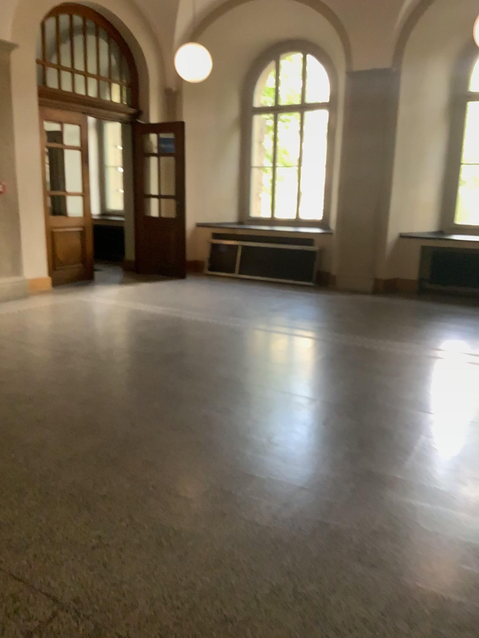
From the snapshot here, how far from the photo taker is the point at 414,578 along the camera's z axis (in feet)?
6.93

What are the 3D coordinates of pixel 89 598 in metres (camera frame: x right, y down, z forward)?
(-0.55, 1.05, 1.97)

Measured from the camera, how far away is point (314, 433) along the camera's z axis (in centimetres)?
336

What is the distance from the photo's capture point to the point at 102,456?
3.01 meters

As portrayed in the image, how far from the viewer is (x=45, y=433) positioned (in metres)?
3.29

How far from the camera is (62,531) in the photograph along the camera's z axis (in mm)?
2346

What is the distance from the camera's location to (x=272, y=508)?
2559 millimetres

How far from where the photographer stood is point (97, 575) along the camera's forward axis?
2.08 meters

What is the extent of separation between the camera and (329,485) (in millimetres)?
2764

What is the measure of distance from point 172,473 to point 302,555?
0.89m

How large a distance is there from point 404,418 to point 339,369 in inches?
41.8

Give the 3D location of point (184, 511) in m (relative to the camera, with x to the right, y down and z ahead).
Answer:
(-0.25, 0.94, 2.52)

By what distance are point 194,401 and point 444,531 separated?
6.24 ft

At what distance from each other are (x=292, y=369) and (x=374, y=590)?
2584 mm

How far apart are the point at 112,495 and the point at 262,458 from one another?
0.86 meters

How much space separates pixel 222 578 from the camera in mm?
2086

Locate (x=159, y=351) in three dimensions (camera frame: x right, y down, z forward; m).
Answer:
(-0.71, 0.36, 4.86)
